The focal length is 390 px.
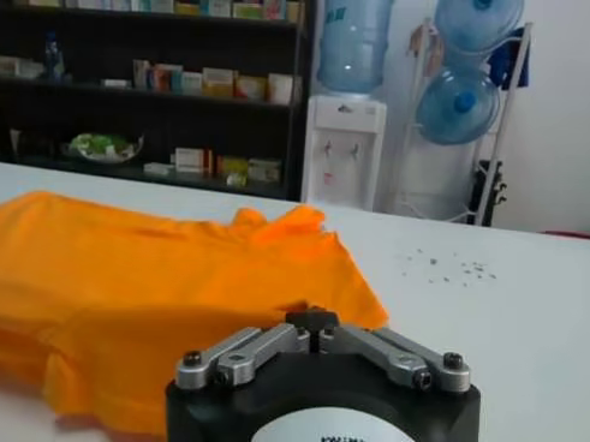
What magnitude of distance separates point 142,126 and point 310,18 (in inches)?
39.86

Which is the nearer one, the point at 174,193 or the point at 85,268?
the point at 85,268

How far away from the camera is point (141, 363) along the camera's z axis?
24.5 centimetres

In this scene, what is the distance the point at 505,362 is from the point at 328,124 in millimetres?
1277

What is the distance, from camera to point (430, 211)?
1.969 metres

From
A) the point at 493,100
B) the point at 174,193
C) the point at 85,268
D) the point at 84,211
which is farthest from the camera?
the point at 493,100

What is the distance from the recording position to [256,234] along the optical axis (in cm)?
51.3

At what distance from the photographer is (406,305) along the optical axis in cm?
40.7

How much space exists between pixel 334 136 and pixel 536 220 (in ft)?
3.728

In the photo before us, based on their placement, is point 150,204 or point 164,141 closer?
point 150,204

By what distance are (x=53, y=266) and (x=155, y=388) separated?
25.1 centimetres

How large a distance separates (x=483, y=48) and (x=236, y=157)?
46.41 inches

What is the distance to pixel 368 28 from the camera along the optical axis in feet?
4.754

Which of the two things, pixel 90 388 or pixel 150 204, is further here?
pixel 150 204

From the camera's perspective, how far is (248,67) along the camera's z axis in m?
1.873

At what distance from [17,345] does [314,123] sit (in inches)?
53.11

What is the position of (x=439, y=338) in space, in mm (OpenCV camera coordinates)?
(133, 108, 362)

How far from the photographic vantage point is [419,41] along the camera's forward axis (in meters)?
1.451

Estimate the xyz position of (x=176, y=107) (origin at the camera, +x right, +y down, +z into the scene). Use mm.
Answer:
(-604, -574, 1984)

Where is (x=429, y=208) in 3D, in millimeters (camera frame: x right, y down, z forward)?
(668, -63, 1964)

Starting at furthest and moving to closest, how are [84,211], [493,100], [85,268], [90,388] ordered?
[493,100]
[84,211]
[85,268]
[90,388]

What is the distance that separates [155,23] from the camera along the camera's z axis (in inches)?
73.65

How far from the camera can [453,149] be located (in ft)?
6.073
